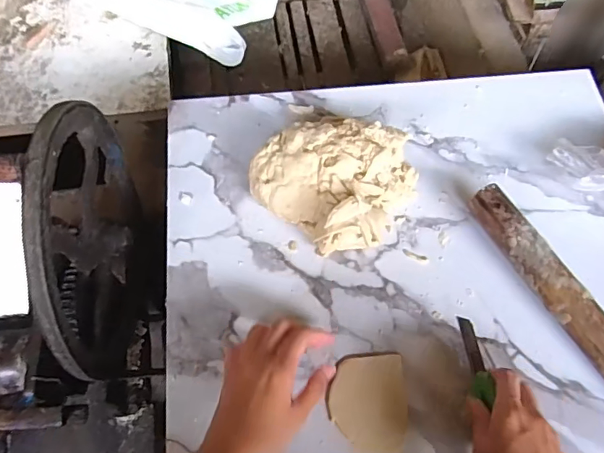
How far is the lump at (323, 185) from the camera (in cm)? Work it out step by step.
Edges: (248, 183), (417, 183)
Actual span ≈ 16.5 cm
Span in pixels = 417 - 248 = 169 px
Focal length ≈ 490 px
Depth = focal length × actual span / span in pixels = 490 × 16.5 / 169 = 47.8 cm
